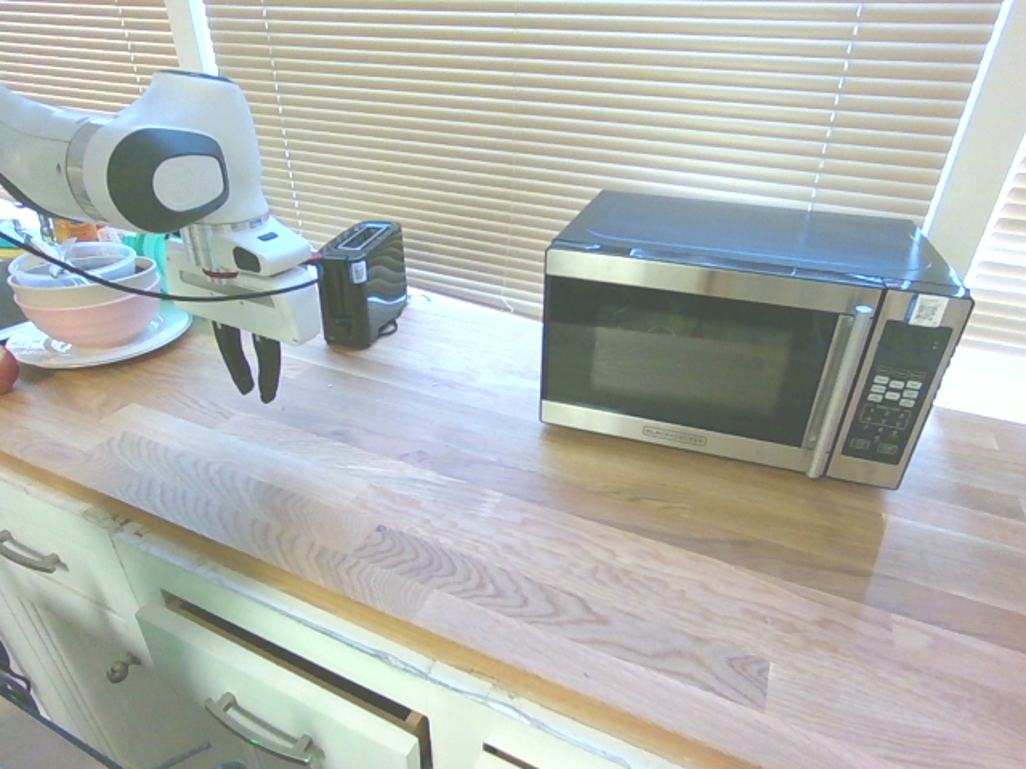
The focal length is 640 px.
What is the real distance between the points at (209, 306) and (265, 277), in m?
0.116
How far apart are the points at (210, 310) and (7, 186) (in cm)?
20.2
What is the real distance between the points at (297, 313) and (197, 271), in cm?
13.6
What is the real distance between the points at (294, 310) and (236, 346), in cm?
13.8
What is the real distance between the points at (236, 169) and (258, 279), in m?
0.103
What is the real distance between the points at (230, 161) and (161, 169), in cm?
8.5
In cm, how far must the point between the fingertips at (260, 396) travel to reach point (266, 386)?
4.0
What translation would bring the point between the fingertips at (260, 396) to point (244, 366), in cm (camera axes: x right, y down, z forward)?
-1.4, -3.6, -1.1
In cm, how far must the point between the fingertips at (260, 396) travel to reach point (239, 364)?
4.5
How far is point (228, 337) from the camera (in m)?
0.713
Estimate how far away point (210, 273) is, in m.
0.648
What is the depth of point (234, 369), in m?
0.734
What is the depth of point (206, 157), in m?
0.544
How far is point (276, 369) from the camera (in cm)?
72.2
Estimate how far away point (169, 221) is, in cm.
53.6
